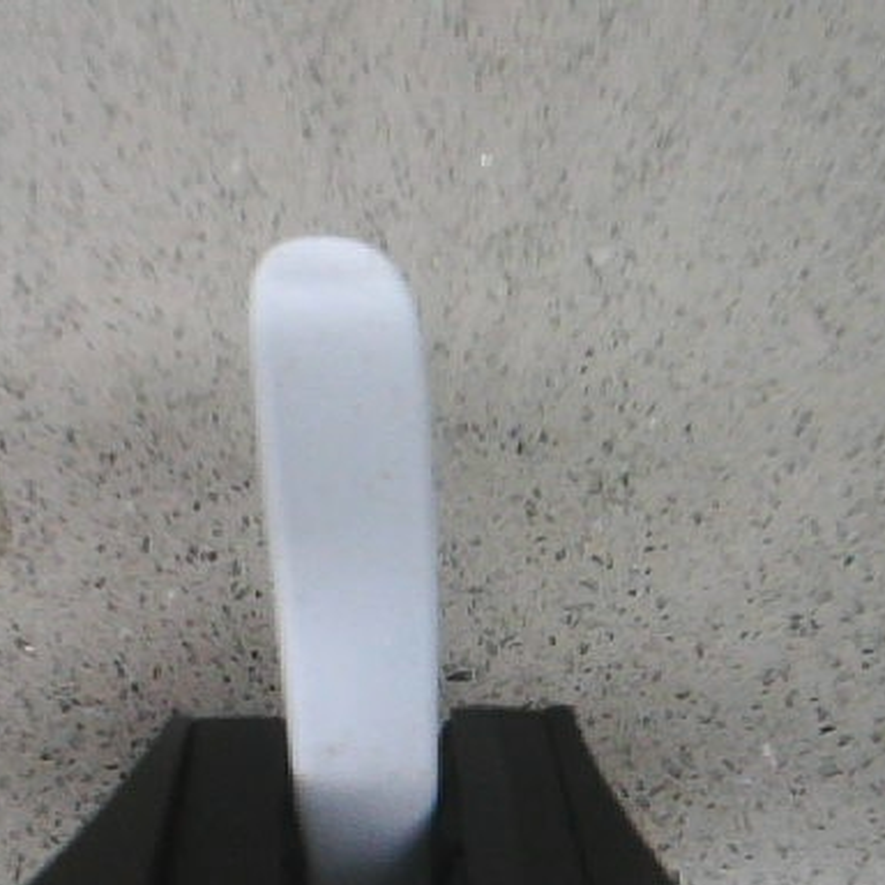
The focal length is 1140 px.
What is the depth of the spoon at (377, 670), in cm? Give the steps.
Actual span: about 1.3 cm
Edge pixels: (283, 678), (439, 666)
Apparent span = sqrt((439 - 283)^2 + (678 - 666)^2) = 156 px
Distance from the camera = focal length * actual span / apparent span = 1140 * 1.3 / 156 = 9.5 cm
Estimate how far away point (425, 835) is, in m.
0.100
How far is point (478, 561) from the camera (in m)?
0.265
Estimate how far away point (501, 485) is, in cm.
26.8
